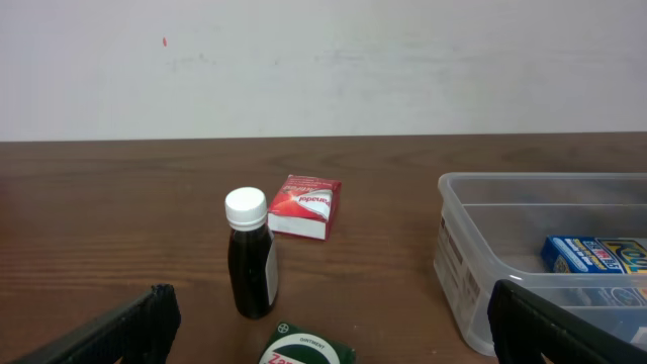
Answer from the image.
Of the red box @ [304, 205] and the bottle, the one with less distance to the fingertips is the bottle.
